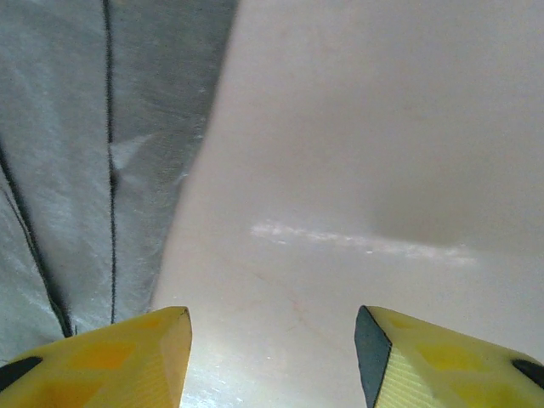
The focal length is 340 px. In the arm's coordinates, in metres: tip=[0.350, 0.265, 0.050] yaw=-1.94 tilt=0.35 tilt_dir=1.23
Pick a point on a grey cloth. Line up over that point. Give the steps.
Grey cloth: at (103, 127)
Spot straight below the gripper: (305, 257)
Gap right in the picture ≈ -0.075 m
Gap up in the picture ≈ 0.043 m
Picture right, in the arm's axes = (cos(yaw), sin(yaw)) = (cos(-1.94), sin(-1.94)) = (-0.361, -0.933)
Picture up, in the arm's axes = (-sin(yaw), cos(yaw)) = (0.933, -0.361)
Move = gap right * picture right + gap up * picture up = -0.075 * (-0.361, -0.933) + 0.043 * (0.933, -0.361) = (0.067, 0.054) m
New position = tip + move = (0.350, 0.265) + (0.067, 0.054) = (0.417, 0.319) m
Length of the move = sqrt(0.067^2 + 0.054^2) = 0.086 m
Lined up already (within 0.02 m)? 0.086 >= 0.02, so no
